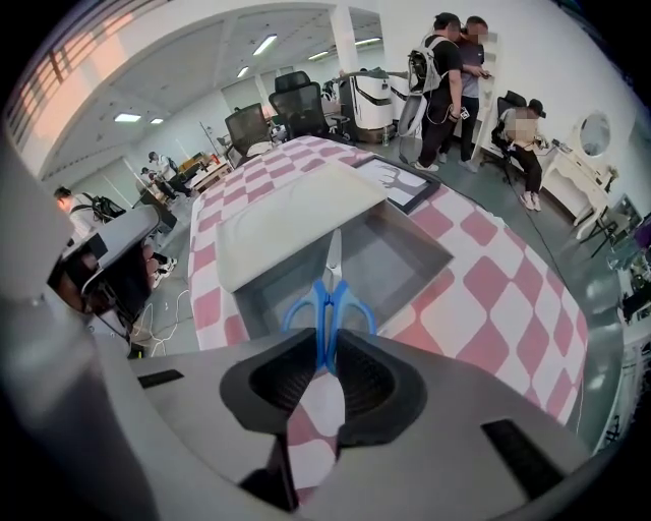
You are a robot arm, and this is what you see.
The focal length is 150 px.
Operator: The black-edged sheet at 396,184 and the surface at 202,188: which one is nearer to the camera?
Robot: The black-edged sheet at 396,184 is closer to the camera.
Operator: is the surface at 406,232 more distant from the lens than the surface at 318,163
Reply YES or NO.
Robot: NO
Operator: Depth estimate for the open grey box at 407,259, please.
Robot: The camera is 211 millimetres from the open grey box at 407,259.
Operator: What is the distance between the camera and the surface at 316,172?
Robot: The depth is 251 millimetres.
Operator: Guess how far the surface at 305,234 is from the lens.
Robot: The camera is 186 millimetres from the surface at 305,234.
Operator: So is the surface at 465,300 further from the camera than 110 millimetres, would you say? Reply YES or NO.
Robot: YES
Operator: Tell me how far into the scene the surface at 310,268 sits, measured from the camera.
Robot: 231 millimetres, roughly.
